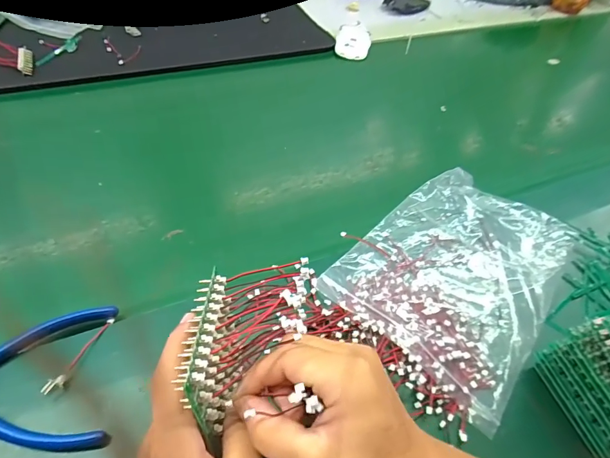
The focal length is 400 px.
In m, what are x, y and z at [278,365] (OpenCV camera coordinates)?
(-0.015, 0.075, 0.219)

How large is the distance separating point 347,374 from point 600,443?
219 mm

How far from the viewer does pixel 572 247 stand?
0.415 m

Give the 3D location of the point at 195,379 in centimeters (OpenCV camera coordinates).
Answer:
(-5.4, 7.4, 19.8)

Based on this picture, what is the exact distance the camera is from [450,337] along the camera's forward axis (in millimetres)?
324

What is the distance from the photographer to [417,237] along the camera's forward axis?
412mm

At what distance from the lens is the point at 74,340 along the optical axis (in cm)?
32.0

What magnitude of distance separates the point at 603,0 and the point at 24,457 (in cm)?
127.5

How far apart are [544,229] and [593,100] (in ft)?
3.909

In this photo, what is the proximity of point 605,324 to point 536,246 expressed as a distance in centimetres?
15.1

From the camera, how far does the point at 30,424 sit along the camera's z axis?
27.6cm

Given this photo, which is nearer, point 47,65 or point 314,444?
point 314,444

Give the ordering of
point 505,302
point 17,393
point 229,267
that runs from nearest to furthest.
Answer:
point 17,393 < point 505,302 < point 229,267

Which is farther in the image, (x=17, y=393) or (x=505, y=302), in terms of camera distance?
(x=505, y=302)

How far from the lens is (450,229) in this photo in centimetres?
41.5

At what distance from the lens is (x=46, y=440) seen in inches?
10.03

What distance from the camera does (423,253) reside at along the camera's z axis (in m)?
0.394

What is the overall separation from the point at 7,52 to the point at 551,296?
74.1cm

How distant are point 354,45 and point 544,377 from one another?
0.571 metres

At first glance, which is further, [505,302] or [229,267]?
[229,267]

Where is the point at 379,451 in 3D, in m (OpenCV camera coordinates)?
(0.038, 0.112, 0.202)

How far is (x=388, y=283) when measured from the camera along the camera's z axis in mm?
364

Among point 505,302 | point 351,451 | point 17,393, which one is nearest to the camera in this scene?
point 351,451
